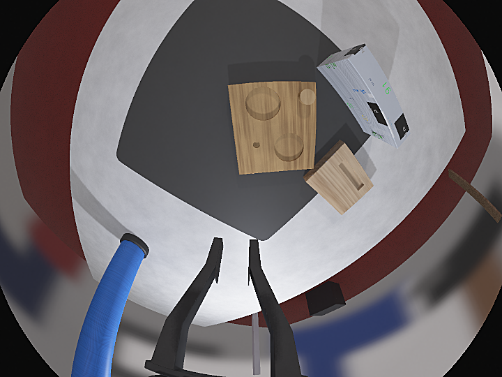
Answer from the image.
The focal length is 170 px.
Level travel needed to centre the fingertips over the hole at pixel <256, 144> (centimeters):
4.4 cm
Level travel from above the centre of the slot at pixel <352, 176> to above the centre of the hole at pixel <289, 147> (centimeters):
13.1 cm
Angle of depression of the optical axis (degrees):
58 deg
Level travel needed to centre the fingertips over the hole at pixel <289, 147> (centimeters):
7.8 cm
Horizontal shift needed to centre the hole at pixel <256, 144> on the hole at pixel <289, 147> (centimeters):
4.8 cm
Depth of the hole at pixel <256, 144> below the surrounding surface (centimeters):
0.4 cm
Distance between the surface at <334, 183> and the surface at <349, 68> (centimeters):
18.7 cm
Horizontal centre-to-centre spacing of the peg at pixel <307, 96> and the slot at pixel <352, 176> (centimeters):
15.9 cm
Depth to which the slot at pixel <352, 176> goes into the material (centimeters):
0.6 cm
